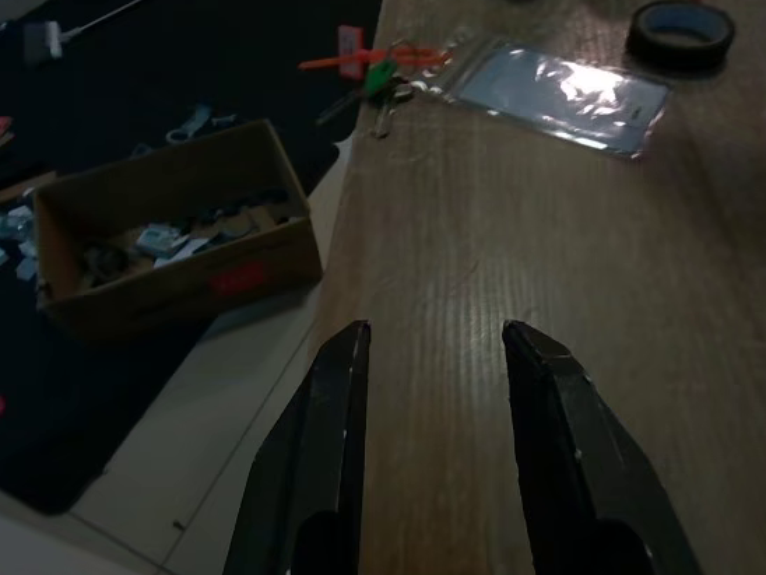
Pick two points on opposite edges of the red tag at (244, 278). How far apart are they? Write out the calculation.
Actual size ≈ 9.1 cm
Endpoints: (214, 290), (265, 270)
Size in the image = √((265 − 214)² + (290 − 270)²) = 55 px
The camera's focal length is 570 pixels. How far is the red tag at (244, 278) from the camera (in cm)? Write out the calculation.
Depth = focal length × actual size ÷ size in the image = 570 × 9.1 ÷ 55 = 94.3 cm
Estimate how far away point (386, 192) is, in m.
0.226
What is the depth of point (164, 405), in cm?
91.8
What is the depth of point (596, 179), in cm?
22.7
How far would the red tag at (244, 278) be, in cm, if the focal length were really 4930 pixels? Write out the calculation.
Depth = focal length × actual size ÷ size in the image = 4930 × 9.1 ÷ 55 = 815.7 cm
